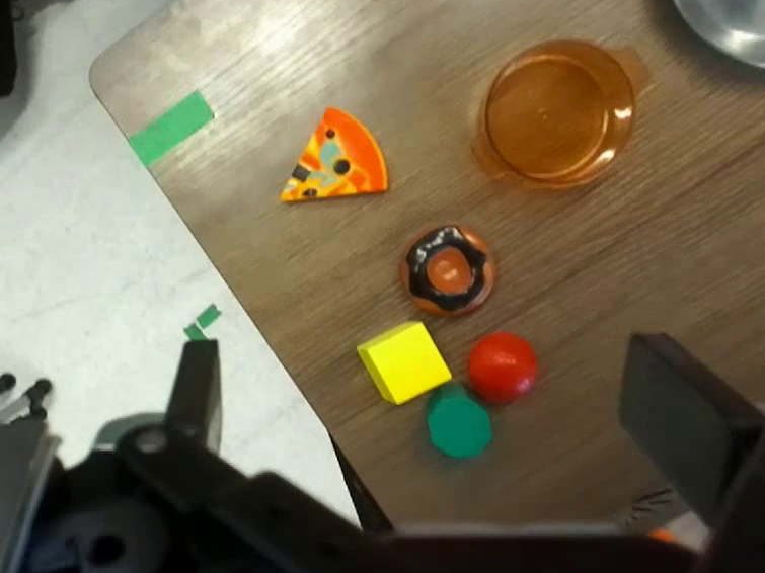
Question: Should the pizza wedge go down or up in the frame in order to reach the red ball?
Answer: down

Question: Looking at the picture, is the donut down or up from the pizza wedge? Just say which.
Answer: down

Question: Left or right: which way does the red ball travel to reach the pizza wedge in this shot?
Answer: left

Question: Does the red ball measure under 0.091 m across?
Answer: yes

